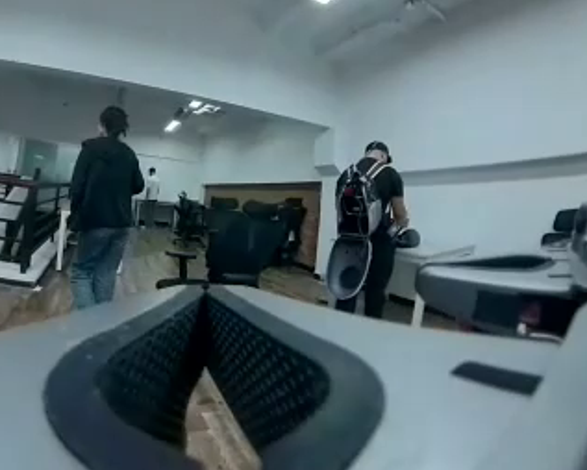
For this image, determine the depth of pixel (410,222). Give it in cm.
Close to 338 centimeters.

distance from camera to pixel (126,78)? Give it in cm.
The camera is 224 centimeters from pixel (126,78).

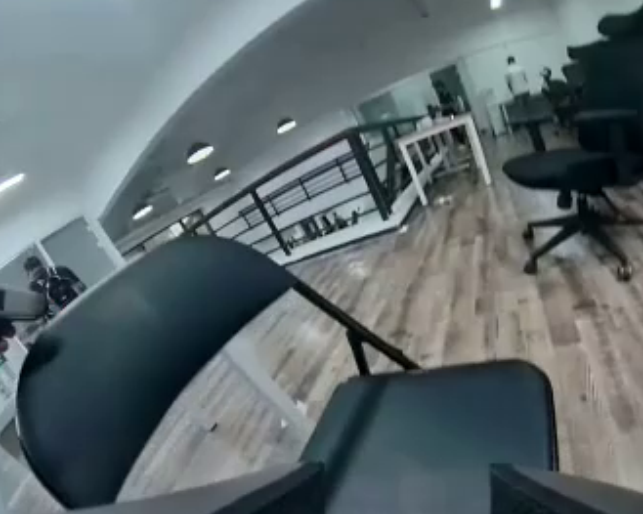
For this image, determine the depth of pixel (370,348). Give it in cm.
Close to 129 centimeters.

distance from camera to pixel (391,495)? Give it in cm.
The camera is 29 centimeters from pixel (391,495).

